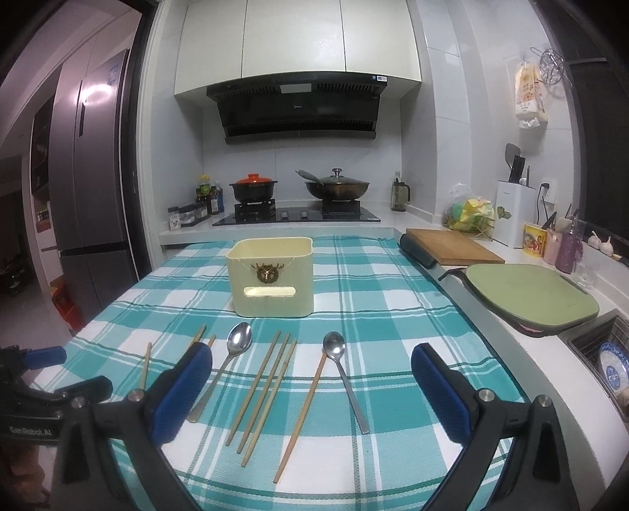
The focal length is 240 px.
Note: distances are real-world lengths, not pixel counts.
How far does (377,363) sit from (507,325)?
0.23 meters

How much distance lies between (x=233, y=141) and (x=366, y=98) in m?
0.80

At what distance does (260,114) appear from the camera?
1.09 meters

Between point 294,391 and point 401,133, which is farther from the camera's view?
point 401,133

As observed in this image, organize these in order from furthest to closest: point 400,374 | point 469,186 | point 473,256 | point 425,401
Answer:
point 469,186, point 473,256, point 400,374, point 425,401

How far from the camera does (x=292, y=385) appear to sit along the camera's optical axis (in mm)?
303

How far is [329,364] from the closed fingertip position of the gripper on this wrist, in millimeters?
236

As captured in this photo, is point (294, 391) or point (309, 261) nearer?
point (294, 391)

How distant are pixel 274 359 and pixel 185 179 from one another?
1200 millimetres

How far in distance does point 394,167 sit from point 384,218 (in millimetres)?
505

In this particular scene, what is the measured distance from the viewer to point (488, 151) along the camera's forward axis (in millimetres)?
713

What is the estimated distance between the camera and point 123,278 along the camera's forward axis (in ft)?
3.17

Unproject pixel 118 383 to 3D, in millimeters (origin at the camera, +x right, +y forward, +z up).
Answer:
(-303, 261, -177)

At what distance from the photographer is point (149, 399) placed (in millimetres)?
61

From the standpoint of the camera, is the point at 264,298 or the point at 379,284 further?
the point at 379,284

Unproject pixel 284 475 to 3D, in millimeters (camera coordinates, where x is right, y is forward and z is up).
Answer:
(-26, 178, -204)

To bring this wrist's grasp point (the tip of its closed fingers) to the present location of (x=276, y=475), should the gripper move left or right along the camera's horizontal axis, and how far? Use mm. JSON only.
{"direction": "left", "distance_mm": 35}

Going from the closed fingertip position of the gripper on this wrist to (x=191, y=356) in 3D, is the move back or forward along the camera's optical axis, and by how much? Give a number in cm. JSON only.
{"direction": "back", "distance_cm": 3.7}

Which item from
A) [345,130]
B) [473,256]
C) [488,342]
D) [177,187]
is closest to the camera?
[488,342]

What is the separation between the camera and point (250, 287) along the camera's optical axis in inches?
17.23

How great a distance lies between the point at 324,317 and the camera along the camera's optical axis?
457 mm

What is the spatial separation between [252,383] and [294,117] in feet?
4.20

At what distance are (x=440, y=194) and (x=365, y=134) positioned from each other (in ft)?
1.97

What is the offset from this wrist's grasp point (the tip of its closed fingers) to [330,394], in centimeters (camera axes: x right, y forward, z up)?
(2.4, 15.8, -12.3)

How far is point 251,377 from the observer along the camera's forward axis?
0.32 meters

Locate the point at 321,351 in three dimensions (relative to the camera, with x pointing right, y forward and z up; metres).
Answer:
(0.017, 0.370, -0.126)

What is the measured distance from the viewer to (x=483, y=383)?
0.26 metres
